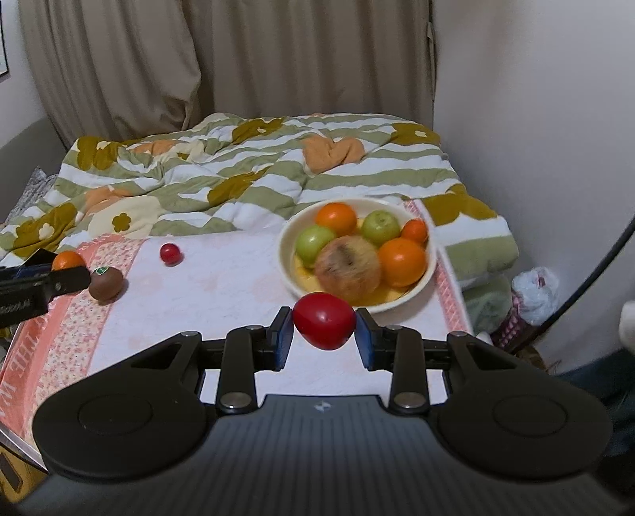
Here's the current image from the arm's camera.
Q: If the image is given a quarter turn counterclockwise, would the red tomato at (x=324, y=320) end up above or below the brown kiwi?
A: above
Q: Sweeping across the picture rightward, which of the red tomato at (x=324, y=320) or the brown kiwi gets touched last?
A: the red tomato
